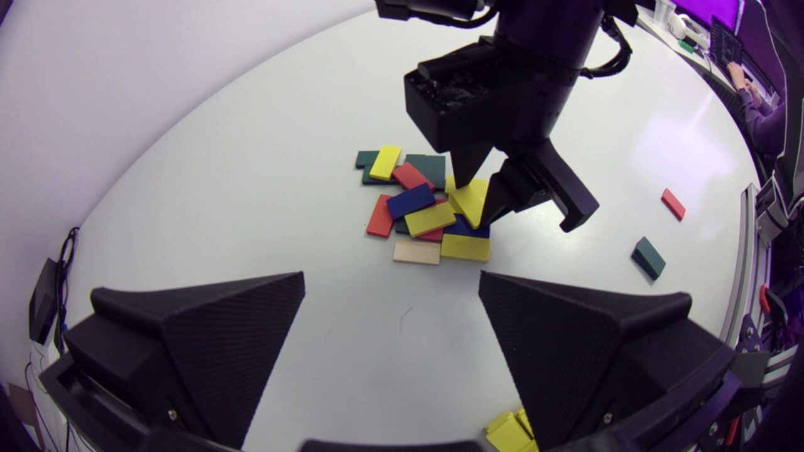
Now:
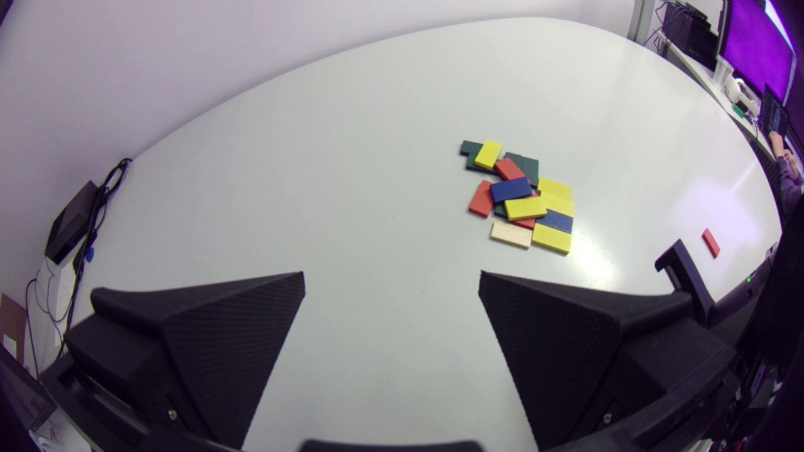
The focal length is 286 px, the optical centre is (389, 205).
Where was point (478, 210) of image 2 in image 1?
[377, 232]
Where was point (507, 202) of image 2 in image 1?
[408, 217]
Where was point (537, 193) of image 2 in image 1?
[445, 197]
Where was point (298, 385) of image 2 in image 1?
hidden
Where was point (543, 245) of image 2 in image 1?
[455, 259]
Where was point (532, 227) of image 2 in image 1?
[441, 240]
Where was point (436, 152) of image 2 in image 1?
[331, 172]
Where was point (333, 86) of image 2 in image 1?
[235, 115]
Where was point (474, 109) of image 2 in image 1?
[373, 110]
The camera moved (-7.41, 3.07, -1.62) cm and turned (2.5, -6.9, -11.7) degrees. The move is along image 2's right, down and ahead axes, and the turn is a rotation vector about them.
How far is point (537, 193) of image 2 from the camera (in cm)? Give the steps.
Match in image 1: (445, 197)
Lens distortion: too large to triangulate
Depth ≈ 28.1 cm
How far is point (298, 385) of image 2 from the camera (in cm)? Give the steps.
Match in image 1: hidden, so can't triangulate
Depth ≈ 19.9 cm
